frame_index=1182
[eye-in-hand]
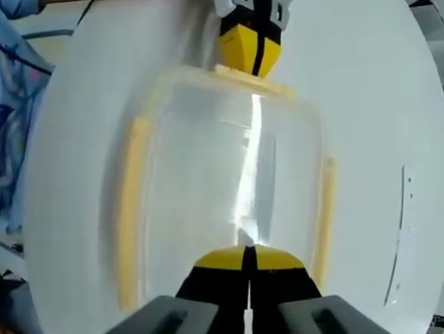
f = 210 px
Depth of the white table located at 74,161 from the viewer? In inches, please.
About 6.7 in
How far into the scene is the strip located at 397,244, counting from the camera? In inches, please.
About 11.3 in
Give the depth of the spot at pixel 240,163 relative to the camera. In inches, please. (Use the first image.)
About 8.3 in
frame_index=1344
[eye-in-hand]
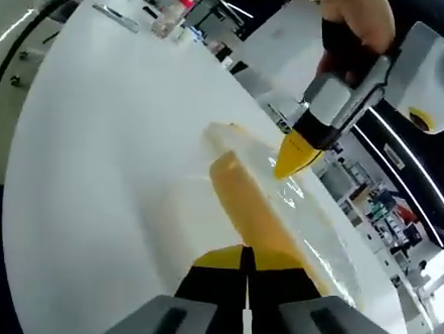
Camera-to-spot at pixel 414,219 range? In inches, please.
About 140.8 in
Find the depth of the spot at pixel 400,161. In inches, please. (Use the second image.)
About 149.3 in
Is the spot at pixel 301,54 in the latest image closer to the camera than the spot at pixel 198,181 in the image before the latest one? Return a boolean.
False
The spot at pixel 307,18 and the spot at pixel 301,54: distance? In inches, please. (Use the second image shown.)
About 30.2 in
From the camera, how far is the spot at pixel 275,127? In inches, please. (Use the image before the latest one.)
About 9.1 in
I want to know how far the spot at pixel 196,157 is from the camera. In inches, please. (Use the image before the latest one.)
About 7.8 in
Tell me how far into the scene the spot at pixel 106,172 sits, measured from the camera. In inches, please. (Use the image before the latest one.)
About 7.0 in
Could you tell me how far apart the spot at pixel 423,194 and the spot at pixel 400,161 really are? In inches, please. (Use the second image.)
About 42.4 in
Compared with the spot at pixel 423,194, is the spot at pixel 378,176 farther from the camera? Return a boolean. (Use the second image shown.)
True
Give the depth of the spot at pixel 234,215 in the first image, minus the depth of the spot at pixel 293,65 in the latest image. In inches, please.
-103.6 in
